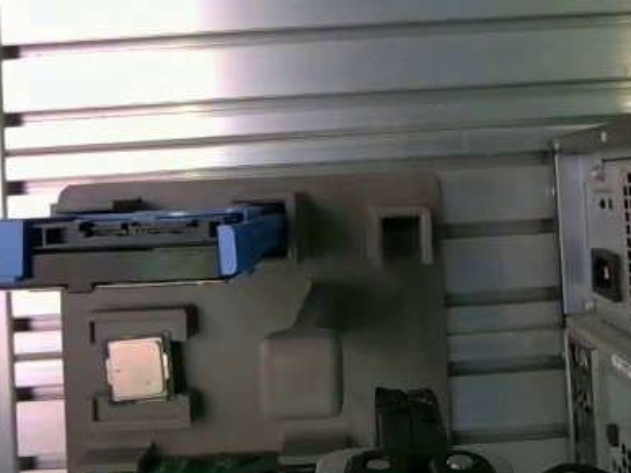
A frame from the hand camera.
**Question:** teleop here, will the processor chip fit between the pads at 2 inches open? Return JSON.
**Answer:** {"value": true}

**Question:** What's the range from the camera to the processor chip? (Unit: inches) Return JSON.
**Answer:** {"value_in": 13.8}

